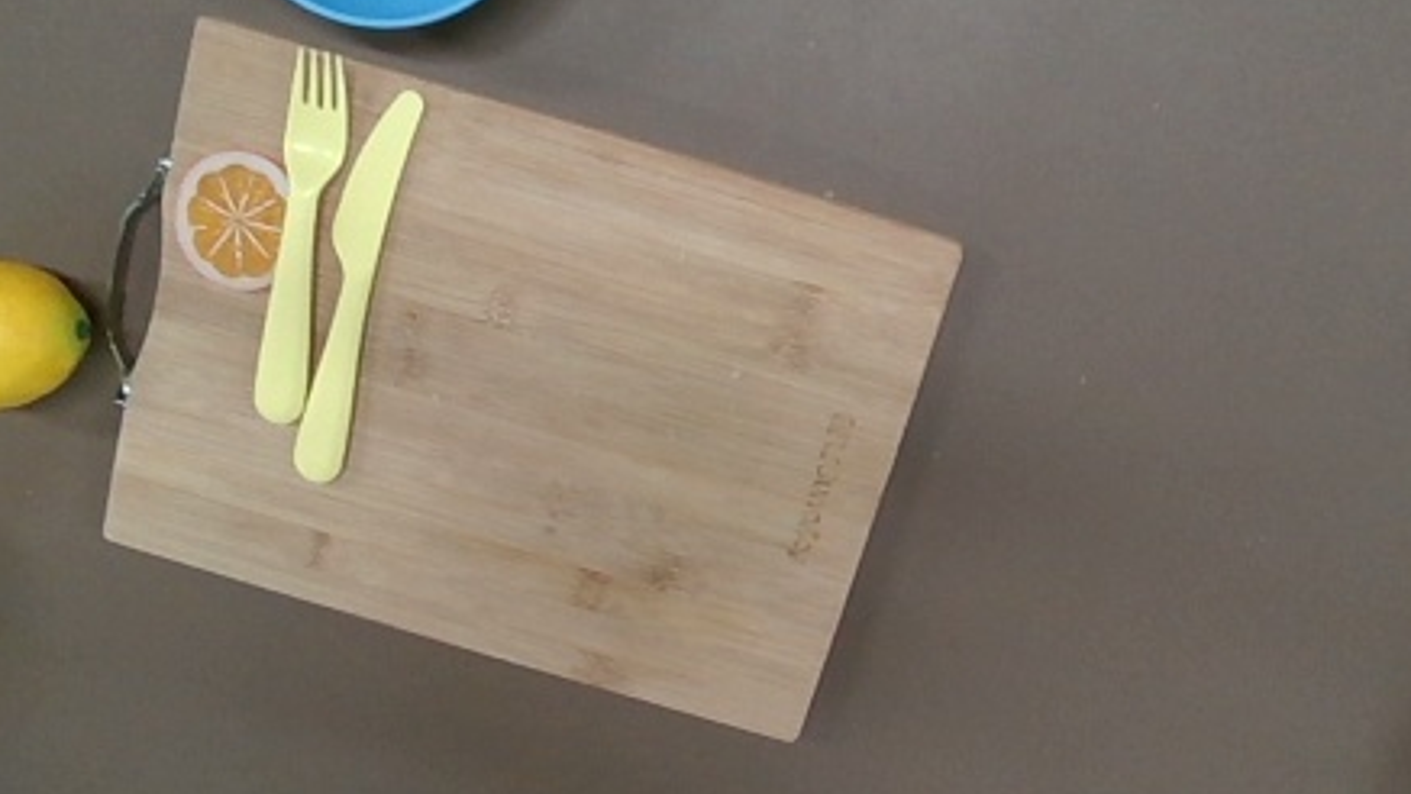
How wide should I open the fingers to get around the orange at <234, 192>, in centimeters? 4.6 centimeters
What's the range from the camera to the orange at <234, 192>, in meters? 0.527 meters
